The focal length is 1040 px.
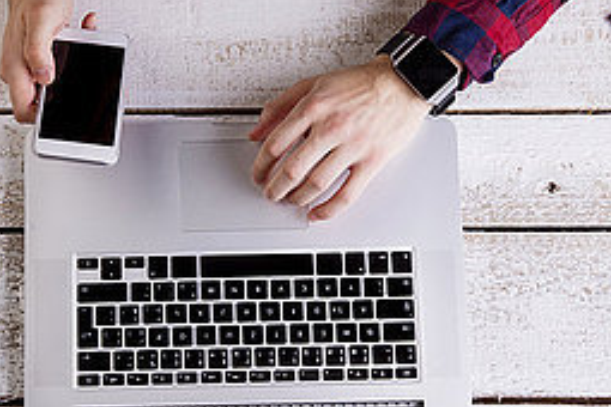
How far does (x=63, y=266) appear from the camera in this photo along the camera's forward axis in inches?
37.2

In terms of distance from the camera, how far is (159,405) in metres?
0.95

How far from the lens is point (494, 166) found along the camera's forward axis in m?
1.03

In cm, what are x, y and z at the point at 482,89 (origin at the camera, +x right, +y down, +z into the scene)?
(18, -11, 104)

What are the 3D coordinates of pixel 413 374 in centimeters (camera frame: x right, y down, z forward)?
(10, 16, 97)

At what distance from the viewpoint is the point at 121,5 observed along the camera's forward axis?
1013 millimetres

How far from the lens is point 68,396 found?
941 millimetres

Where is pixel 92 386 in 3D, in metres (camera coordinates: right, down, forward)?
(-0.19, 0.17, 0.94)

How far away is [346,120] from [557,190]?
0.23 m

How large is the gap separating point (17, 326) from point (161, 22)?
1.06ft

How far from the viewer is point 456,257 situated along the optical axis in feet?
3.23

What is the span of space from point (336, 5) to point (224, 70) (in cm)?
13

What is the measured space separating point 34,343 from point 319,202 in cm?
29

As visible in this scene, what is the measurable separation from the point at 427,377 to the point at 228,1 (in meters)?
0.41

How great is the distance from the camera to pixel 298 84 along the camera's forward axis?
3.24 feet

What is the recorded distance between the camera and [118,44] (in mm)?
918

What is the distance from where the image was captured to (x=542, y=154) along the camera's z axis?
104 centimetres

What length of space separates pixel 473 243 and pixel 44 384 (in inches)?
16.7
